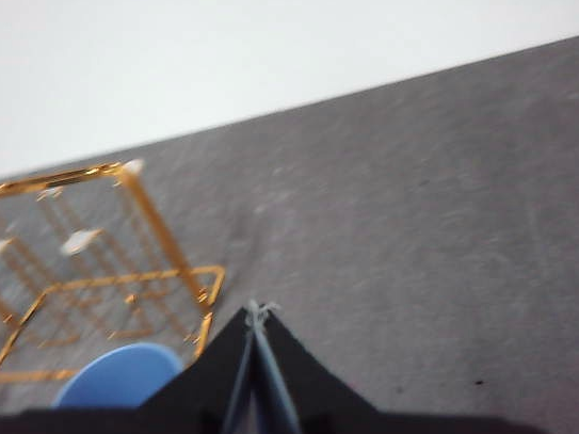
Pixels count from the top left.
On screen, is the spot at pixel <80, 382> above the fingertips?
No.
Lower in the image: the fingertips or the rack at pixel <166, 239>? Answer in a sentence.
In the image, the fingertips appear lower than the rack at pixel <166, 239>.
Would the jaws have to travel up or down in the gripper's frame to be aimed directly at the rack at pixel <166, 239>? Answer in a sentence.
Move the gripper down.
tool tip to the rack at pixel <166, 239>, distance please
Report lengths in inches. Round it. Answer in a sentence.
It measures 11 in.
